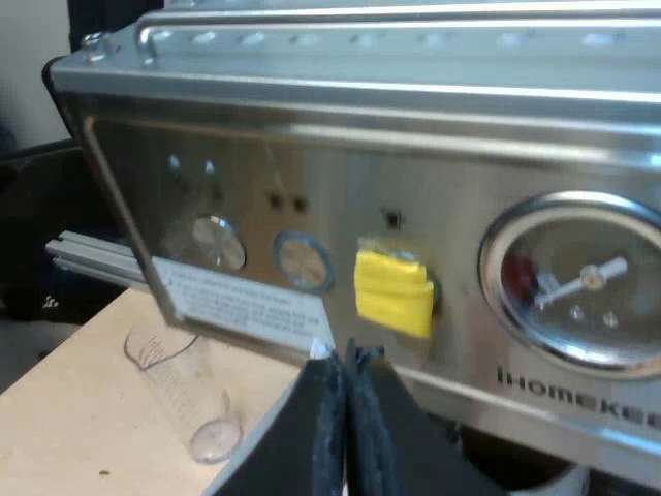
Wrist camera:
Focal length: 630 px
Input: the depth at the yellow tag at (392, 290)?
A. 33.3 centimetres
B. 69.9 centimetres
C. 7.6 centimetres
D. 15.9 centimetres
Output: D. 15.9 centimetres
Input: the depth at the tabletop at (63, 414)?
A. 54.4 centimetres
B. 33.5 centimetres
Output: A. 54.4 centimetres
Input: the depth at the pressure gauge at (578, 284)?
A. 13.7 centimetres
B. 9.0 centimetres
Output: A. 13.7 centimetres
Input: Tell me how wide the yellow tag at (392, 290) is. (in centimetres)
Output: 2.1 centimetres
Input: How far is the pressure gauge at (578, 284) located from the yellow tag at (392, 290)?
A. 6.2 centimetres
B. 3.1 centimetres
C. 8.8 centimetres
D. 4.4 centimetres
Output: D. 4.4 centimetres
